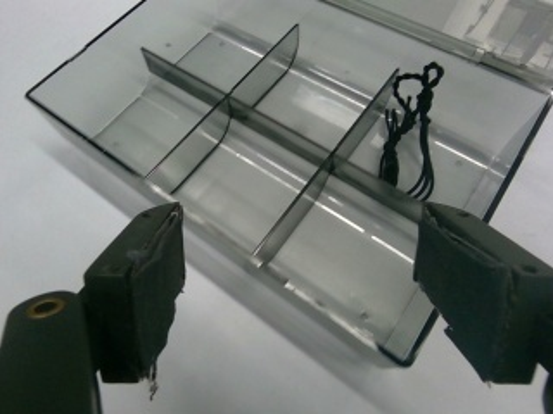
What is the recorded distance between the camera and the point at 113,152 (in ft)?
0.646

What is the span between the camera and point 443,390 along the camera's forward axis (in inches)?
5.63

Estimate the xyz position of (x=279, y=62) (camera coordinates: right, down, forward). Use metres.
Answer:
(0.001, -0.078, 0.202)

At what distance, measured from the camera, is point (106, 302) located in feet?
0.215

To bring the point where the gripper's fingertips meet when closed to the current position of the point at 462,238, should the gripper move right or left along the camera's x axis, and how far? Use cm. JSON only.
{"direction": "right", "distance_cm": 3.3}

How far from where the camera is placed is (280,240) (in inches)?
6.38

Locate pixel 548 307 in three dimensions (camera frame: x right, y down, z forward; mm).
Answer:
(48, 18, 67)

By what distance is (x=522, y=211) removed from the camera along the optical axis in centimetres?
17.2

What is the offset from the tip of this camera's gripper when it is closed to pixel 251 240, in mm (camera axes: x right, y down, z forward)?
(-18, 9, 58)

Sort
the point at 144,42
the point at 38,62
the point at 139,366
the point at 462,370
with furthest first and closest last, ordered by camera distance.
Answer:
the point at 38,62 > the point at 144,42 > the point at 462,370 > the point at 139,366

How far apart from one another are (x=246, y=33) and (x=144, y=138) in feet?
0.301

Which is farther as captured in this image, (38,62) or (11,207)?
(38,62)

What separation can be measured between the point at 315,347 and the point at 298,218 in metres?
0.054

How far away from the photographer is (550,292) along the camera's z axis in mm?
66

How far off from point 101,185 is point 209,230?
70 mm

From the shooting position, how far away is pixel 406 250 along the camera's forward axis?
0.165m

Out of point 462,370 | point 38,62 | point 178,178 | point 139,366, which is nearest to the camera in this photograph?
point 139,366

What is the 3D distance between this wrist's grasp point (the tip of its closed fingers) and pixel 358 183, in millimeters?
66

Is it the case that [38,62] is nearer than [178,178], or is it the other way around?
[178,178]

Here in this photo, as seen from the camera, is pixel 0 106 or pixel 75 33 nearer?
pixel 0 106

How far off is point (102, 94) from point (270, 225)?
11.3 cm

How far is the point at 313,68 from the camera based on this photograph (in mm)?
212

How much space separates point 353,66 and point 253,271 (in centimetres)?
12.9

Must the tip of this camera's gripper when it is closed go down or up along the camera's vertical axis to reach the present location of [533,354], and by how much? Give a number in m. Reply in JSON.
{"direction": "down", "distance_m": 0.021}

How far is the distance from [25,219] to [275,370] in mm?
142

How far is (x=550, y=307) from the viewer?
67 millimetres

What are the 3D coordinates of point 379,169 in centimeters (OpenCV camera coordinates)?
(5.0, -1.8, 18.3)
